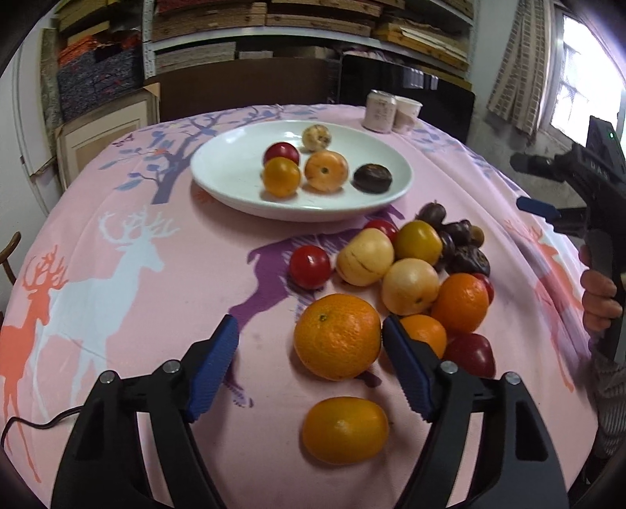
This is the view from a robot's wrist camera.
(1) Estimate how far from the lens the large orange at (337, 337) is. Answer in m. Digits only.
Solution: 0.108
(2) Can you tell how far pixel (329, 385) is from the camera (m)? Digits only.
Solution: 0.125
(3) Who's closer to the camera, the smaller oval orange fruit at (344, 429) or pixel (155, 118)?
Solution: smaller oval orange fruit at (344, 429)
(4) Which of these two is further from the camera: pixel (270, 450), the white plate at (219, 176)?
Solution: white plate at (219, 176)
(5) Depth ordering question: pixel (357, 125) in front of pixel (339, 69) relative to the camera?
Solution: Yep
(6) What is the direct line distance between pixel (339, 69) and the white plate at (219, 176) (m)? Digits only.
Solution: 1.132
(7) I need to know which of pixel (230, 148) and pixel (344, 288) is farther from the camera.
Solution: pixel (230, 148)
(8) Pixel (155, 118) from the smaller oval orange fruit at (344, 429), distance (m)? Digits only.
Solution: 1.238
